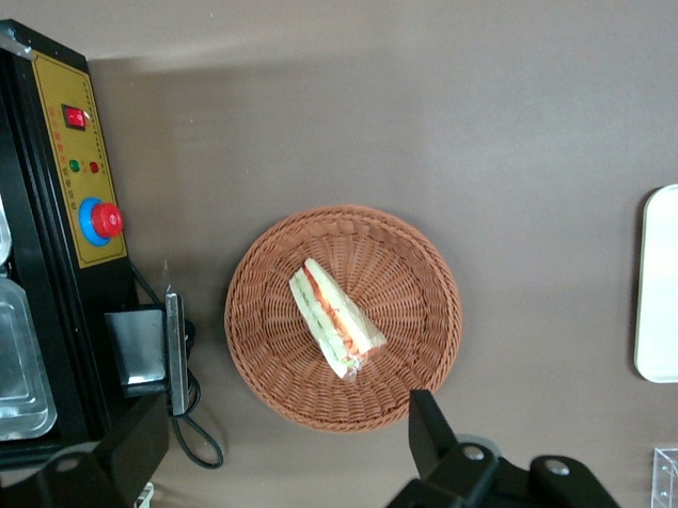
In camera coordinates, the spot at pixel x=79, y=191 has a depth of 47.3 cm.
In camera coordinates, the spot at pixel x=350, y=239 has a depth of 53.4 cm.
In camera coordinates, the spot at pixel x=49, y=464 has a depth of 10.1 cm.
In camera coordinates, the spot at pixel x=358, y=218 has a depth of 48.7 cm.
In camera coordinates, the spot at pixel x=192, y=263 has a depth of 56.2 cm.
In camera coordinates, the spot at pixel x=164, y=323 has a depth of 51.3 cm.
